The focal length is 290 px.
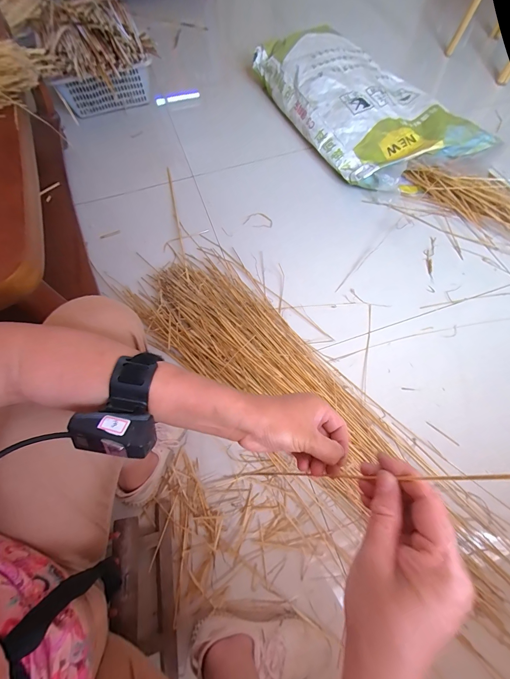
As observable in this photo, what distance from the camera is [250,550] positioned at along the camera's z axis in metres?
0.595

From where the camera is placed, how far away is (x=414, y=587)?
171 mm

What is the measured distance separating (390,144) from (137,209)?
92.4cm

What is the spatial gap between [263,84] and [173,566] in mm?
1750

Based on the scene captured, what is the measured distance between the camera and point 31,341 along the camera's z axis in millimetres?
268

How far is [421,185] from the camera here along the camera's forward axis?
998mm

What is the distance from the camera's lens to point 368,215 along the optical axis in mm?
1022

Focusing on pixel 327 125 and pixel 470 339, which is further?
pixel 327 125

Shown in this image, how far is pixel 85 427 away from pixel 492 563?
78.0 cm

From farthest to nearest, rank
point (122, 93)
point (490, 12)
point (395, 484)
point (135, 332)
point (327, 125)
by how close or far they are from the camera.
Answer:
point (490, 12)
point (122, 93)
point (327, 125)
point (135, 332)
point (395, 484)

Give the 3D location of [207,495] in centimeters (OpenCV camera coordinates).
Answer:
(-10.3, 33.8, 63.5)

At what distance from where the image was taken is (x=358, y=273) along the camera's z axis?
2.834 feet

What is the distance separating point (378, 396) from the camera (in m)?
0.721

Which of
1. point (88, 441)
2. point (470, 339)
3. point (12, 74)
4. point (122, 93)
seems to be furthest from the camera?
point (122, 93)

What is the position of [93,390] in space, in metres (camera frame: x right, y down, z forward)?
(-0.149, 0.047, 0.271)

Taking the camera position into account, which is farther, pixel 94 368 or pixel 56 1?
pixel 56 1

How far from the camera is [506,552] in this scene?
58.0 centimetres

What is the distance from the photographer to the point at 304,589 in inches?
22.35

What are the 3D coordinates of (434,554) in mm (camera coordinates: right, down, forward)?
(107, 128, 173)

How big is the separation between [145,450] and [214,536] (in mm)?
473

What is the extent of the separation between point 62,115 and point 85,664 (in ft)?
5.149

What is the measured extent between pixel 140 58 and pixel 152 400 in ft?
4.597
